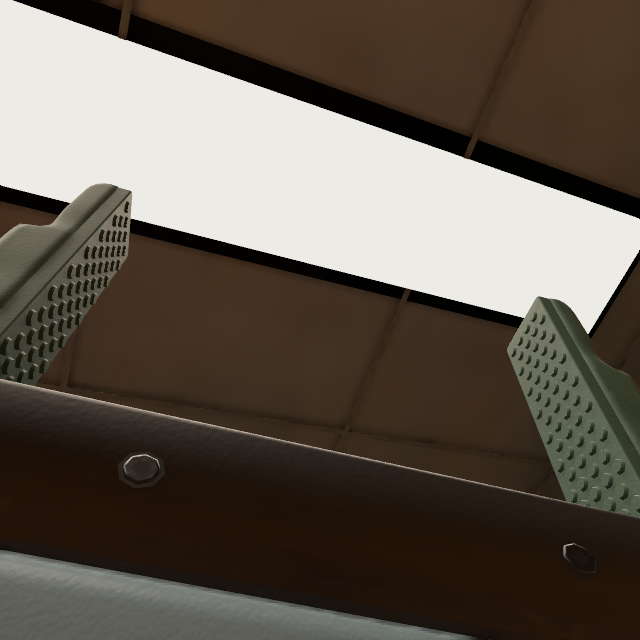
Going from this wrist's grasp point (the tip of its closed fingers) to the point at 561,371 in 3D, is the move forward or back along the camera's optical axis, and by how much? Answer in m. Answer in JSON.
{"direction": "back", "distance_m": 0.022}

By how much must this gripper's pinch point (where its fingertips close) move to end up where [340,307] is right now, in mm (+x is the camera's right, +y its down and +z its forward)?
(66, -30, 1722)

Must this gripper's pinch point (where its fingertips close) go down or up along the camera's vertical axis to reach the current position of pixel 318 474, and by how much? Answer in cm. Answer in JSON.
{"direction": "down", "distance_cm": 3.0}

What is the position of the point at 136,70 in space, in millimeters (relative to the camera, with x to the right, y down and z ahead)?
(-459, -624, 1381)

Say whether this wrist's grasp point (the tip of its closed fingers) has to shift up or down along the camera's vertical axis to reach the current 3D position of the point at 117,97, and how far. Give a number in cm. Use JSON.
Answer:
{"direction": "up", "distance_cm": 55.3}

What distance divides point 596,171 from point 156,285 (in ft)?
4.806

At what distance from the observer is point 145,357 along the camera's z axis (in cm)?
183.1

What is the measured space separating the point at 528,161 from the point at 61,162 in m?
1.367

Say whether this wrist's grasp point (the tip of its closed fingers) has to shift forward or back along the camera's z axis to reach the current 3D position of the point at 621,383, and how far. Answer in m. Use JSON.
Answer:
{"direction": "back", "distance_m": 0.029}

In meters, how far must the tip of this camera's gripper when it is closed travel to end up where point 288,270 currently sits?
1.621

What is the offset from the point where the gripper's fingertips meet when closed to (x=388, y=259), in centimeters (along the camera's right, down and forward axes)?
(21.5, -18.1, 160.7)

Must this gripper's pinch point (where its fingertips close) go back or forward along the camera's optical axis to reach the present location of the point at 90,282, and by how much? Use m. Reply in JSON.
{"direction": "back", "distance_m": 0.030}

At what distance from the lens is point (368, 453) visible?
2218mm

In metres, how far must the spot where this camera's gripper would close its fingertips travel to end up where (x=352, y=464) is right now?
0.091

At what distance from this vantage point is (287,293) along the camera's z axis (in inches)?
71.38

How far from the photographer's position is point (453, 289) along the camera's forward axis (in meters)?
1.857

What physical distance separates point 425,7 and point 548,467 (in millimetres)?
1928

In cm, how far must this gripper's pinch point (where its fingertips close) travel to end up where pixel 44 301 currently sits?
7.5

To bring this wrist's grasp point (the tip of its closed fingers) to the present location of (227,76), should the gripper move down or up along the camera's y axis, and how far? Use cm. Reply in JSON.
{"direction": "up", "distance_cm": 61.6}

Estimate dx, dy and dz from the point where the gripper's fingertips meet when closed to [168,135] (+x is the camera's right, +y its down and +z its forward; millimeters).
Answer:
(-406, -478, 1314)
